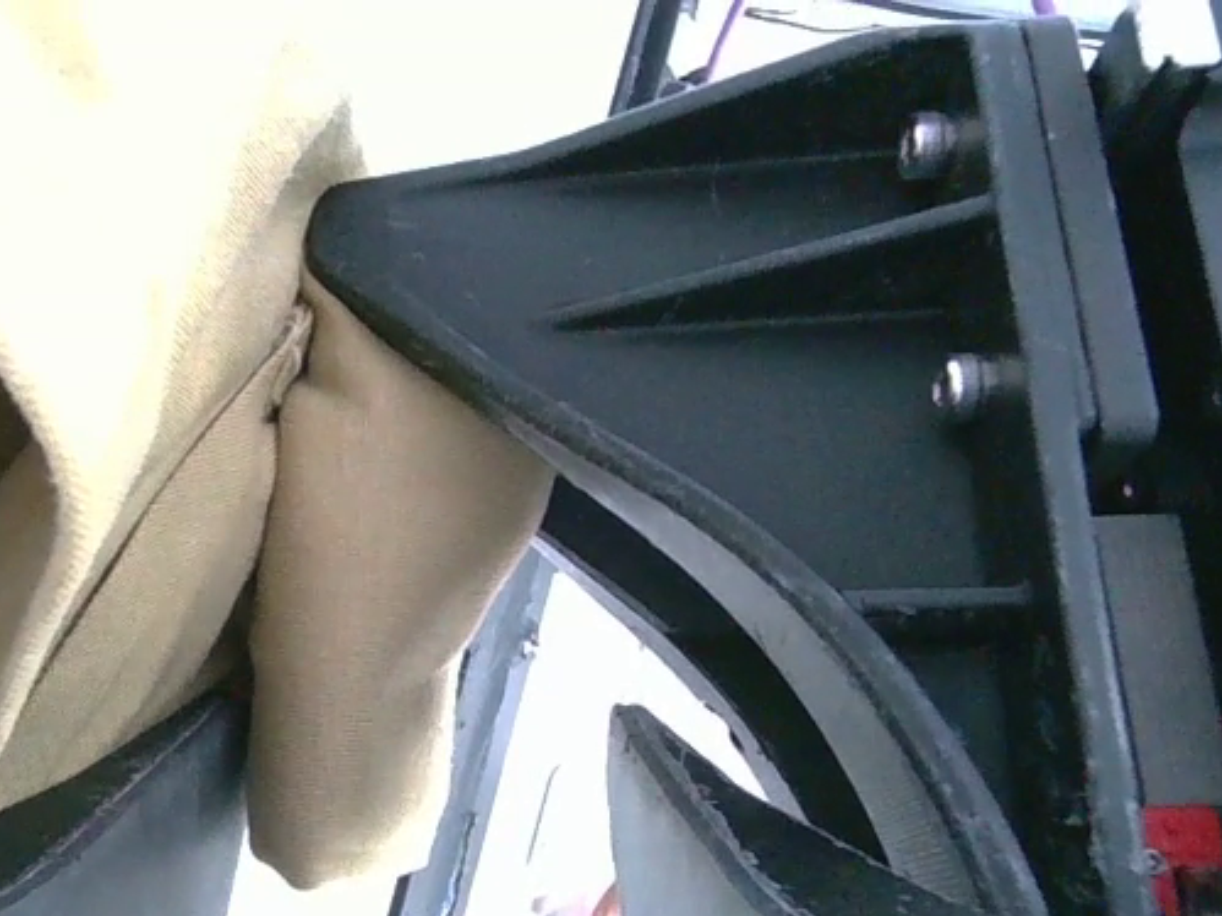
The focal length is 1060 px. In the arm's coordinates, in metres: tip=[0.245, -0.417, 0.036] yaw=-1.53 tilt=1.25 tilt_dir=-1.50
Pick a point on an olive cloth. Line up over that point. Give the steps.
Olive cloth: pixel (111, 476)
Where the gripper would land: (418, 721)
Offset right in the picture ~ -0.024 m
Offset up in the picture ~ 0.061 m
Picture right, in the arm's axes = (cos(yaw), sin(yaw)) = (cos(-1.53), sin(-1.53)) = (0.041, -0.999)
Picture up, in the arm's axes = (-sin(yaw), cos(yaw)) = (0.999, 0.041)
Move = offset right * picture right + offset up * picture up = -0.024 * (0.041, -0.999) + 0.061 * (0.999, 0.041) = (0.060, 0.026) m
Goal = tip + move = (0.245, -0.417) + (0.060, 0.026) = (0.305, -0.391) m
Distance to move = sqrt(0.060**2 + 0.026**2) = 0.065 m
Lined up before moving (within 0.02 m)? 0.065 >= 0.02, so no
